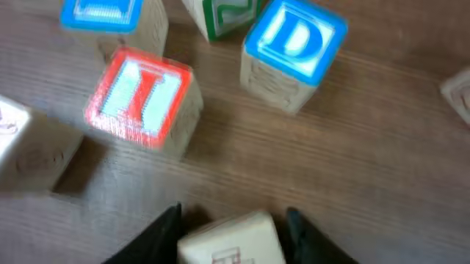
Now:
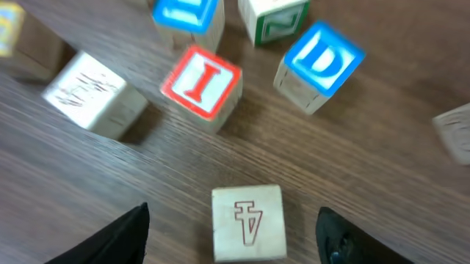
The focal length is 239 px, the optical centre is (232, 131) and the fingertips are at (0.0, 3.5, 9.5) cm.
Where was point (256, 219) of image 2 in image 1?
out of view
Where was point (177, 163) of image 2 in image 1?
[134, 210]
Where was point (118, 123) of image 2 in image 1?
[42, 172]
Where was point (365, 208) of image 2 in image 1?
[385, 220]
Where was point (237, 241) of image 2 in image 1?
out of view
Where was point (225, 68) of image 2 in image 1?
[169, 72]
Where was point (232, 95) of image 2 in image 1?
[187, 107]
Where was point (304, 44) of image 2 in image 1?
[267, 22]
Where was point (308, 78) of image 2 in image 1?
[282, 66]
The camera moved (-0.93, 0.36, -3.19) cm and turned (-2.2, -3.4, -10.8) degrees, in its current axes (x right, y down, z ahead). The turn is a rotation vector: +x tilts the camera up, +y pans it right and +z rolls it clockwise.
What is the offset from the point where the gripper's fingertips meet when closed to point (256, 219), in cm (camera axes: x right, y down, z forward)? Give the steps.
Same point in image 1: out of view, so can't triangulate
Estimated depth: about 9.4 cm
Right of the camera = (x - centre x) * depth / focal length = (256 - 232) * 9.4 / 239 = 0.9 cm
Down from the camera = (y - centre y) * depth / focal length = (219 - 131) * 9.4 / 239 = 3.5 cm
Offset = (right, down, depth) - fingertips = (0.9, 3.5, 9.4) - (0.0, 3.5, 9.5) = (0.9, 0.0, -0.1) cm
Between the fingers? yes
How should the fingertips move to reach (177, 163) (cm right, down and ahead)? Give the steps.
Same point in image 1: (134, 210)
Lens distortion: small
Corrected for the turn = (134, 210) rotated by (2.2, 3.4, 10.8) degrees = (139, 181)
Parallax in x = 139 - 177 = -38 px
Pixels from centre = 139 - 232 = -93 px
Depth = (focal length * move right - pixels from centre * move ahead) / parallax = (239 * (-0.93) - (-93) * (-3.19)) / (-38) = (-222.27 - 296.67) / (-38) = -518.94 / (-38) = 13.7 cm
Right of the camera = (x - centre x) * depth / focal length = (177 - 232) * 13.7 / 239 = -3.2 cm
Down from the camera = (y - centre y) * depth / focal length = (163 - 131) * 13.7 / 239 = 1.8 cm
Offset = (right, down, depth) - fingertips = (-3.2, 1.8, 13.7) - (0.0, 3.5, 9.5) = (-3.2, -1.7, 4.2) cm
Between the fingers? no
